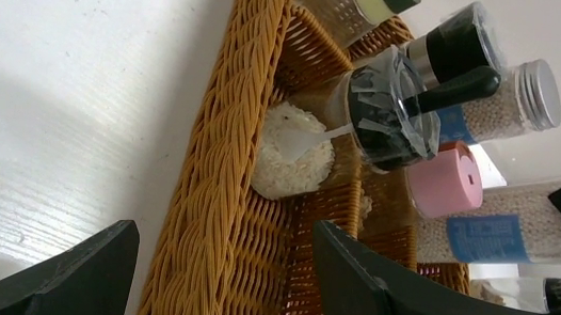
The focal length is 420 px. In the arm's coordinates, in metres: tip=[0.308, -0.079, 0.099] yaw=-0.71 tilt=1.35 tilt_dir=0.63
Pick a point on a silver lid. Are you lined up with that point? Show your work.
Silver lid: at (537, 78)
Where the gripper would land if it went straight down: (107, 260)
Error right in the image ≈ 0.258 m
Error up in the image ≈ 0.154 m
Image right, in the arm's axes = (cos(yaw), sin(yaw)) = (cos(-0.71), sin(-0.71)) = (0.758, -0.652)
Image up, in the arm's axes = (-sin(yaw), cos(yaw)) = (0.652, 0.758)
Move = error right × image right + error up × image up = 0.258 × (0.758, -0.652) + 0.154 × (0.652, 0.758) = (0.296, -0.051) m
Goal = tip + move = (0.308, -0.079) + (0.296, -0.051) = (0.604, -0.130) m
Length of the move = √(0.296² + (-0.051)²) = 0.300 m
Lined up (within 0.02 m)? 0.300 ≥ 0.02, so no
